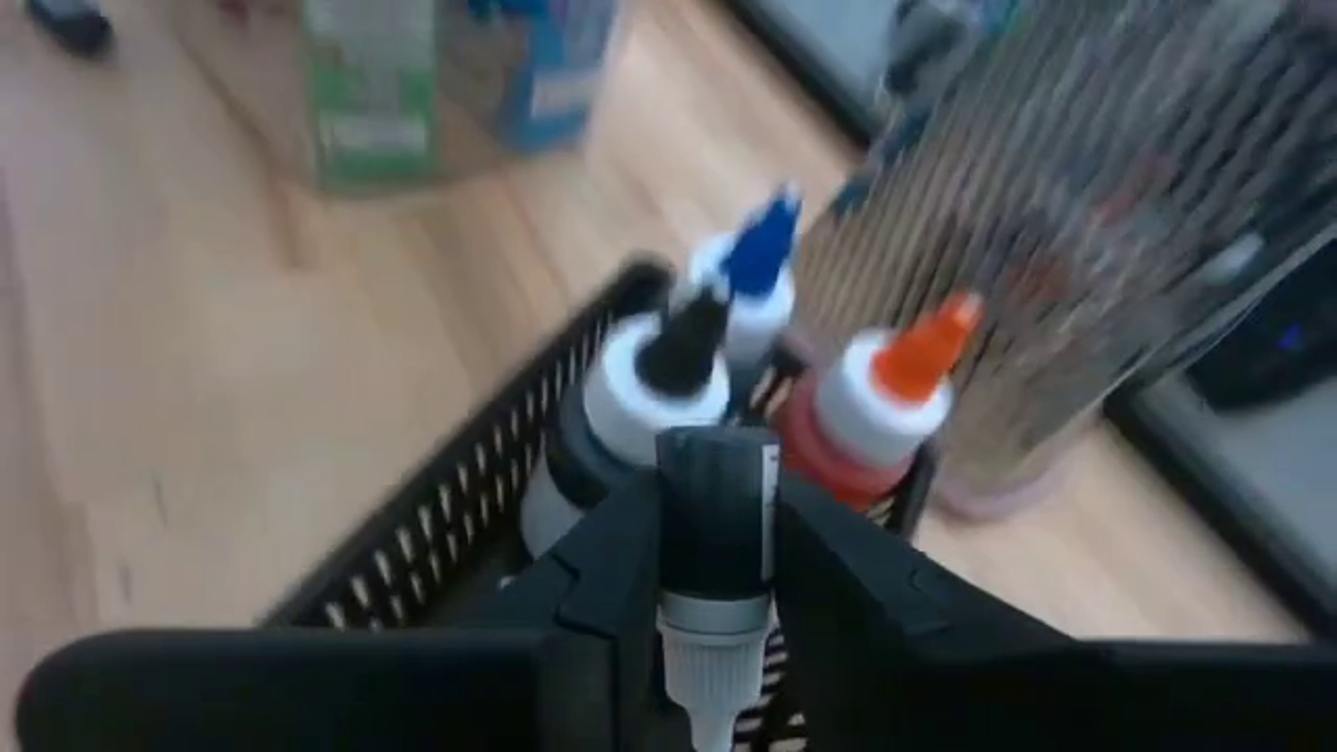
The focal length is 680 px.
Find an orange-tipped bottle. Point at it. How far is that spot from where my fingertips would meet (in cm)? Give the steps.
Where the fingertips would meet: at (729, 496), depth ≈ 10.9 cm
Orange-tipped bottle: at (865, 408), depth ≈ 14.8 cm
Ahead = object depth − fingertip depth = 14.8 − 10.9 = 3.9 cm
Right of the fingertips ≈ 3.4 cm
Down from the fingertips ≈ -1.2 cm
Total distance = √(ahead² + right² + down²) = √(3.9² + 3.4² + (-1.2)²) = 5.3 cm
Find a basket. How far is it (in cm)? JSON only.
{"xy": [433, 546], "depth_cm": 16.9}
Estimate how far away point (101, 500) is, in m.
0.178
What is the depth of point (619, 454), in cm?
13.2
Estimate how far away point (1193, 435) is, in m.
0.318
